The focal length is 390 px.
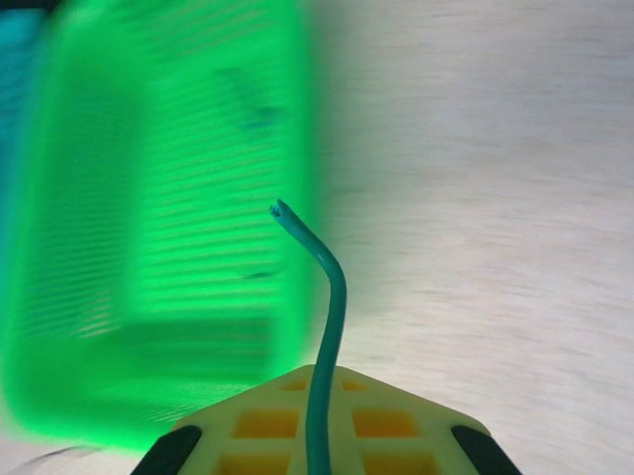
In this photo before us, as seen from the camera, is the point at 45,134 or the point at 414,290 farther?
the point at 45,134

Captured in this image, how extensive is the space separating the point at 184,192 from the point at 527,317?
30.5 cm

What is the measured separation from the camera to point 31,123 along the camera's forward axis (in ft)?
1.089

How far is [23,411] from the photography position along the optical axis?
26.7 centimetres

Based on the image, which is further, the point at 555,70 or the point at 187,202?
the point at 187,202

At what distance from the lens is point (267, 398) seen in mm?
73

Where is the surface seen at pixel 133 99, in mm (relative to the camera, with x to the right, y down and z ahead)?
(-192, -147, 398)

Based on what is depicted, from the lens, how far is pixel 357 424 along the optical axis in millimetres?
70

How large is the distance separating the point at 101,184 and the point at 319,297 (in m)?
0.239

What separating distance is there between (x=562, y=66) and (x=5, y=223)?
1.420 ft

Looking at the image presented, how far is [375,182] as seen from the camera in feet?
0.976

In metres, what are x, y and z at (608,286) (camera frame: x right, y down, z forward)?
(0.168, 0.026, 0.223)

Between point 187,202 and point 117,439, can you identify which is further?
point 187,202

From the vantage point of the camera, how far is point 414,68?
304mm

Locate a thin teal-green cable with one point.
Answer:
[335,298]

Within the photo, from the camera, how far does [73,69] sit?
35.7 cm

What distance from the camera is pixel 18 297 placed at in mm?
300

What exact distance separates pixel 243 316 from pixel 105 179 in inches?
7.66
